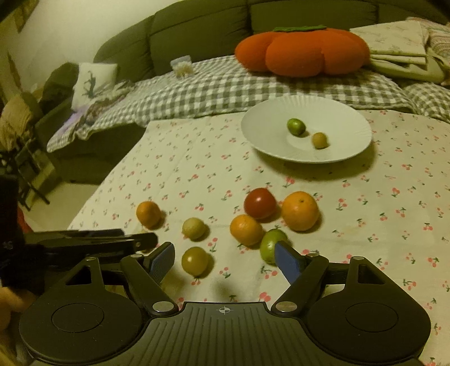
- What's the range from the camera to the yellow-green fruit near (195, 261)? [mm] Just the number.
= 206
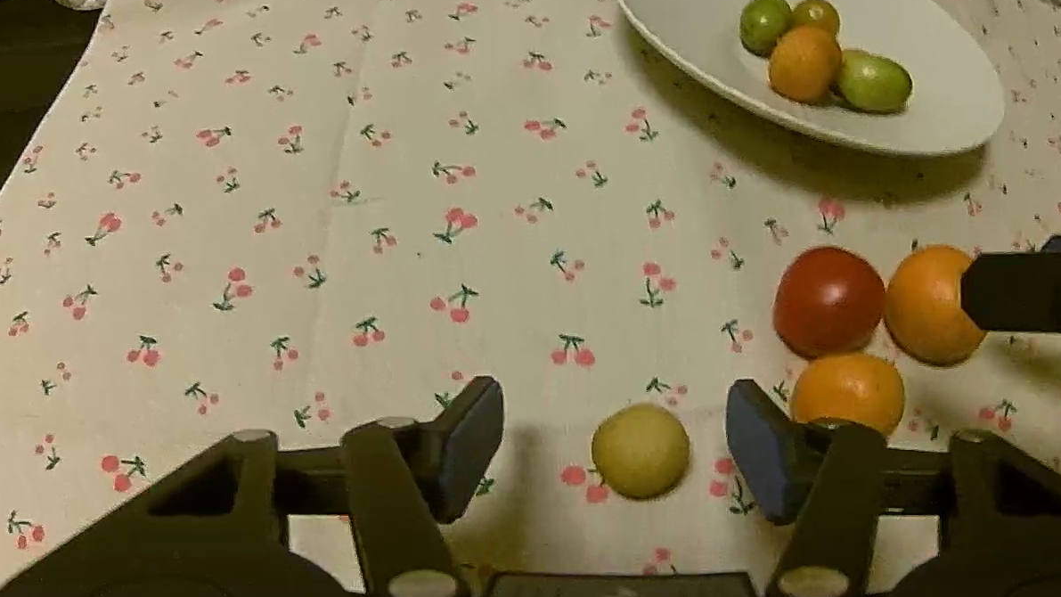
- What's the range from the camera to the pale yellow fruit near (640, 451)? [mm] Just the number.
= 174
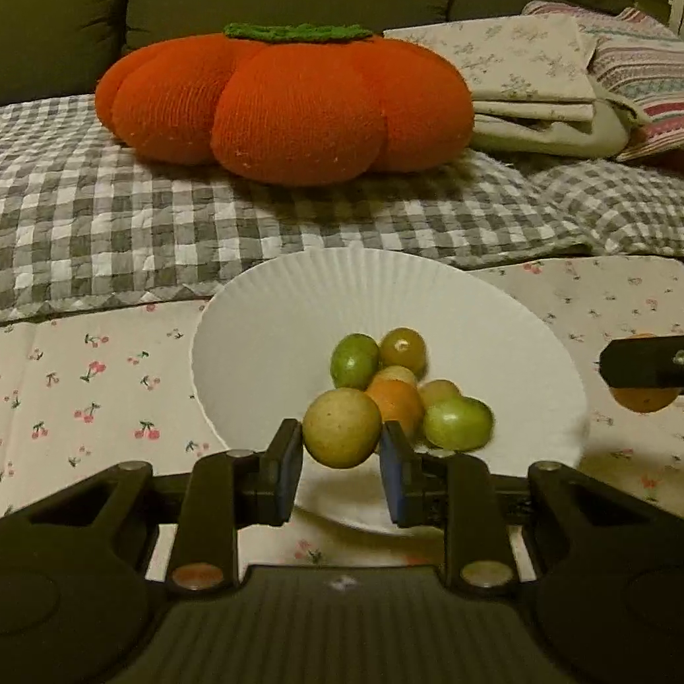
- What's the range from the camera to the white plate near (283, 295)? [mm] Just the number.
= 295
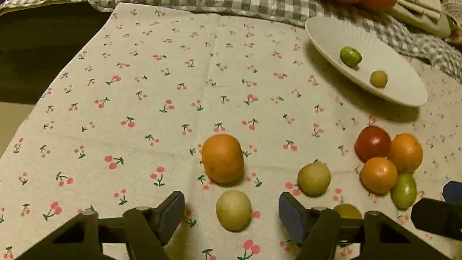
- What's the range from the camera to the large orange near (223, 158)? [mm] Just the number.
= 174
